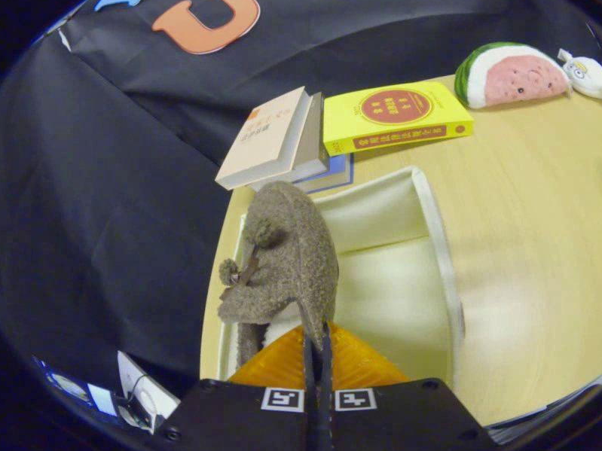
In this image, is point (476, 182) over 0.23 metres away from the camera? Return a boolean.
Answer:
True
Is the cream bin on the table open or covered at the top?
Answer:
It is open at the top, with no lid on it.
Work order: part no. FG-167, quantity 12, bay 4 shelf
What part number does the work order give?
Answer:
FG-167
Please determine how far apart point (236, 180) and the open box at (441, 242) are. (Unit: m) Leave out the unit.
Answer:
0.382
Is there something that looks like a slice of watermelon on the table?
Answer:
Yes, there is.
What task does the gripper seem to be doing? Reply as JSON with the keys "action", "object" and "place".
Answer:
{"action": "holding, perhaps to put in or take out", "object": "grey-brown fabric item", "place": "cream bin"}
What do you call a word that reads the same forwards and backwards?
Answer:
A palindrome
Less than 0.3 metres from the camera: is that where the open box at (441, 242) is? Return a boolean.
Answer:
True
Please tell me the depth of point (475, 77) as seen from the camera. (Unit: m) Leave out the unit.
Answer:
0.273
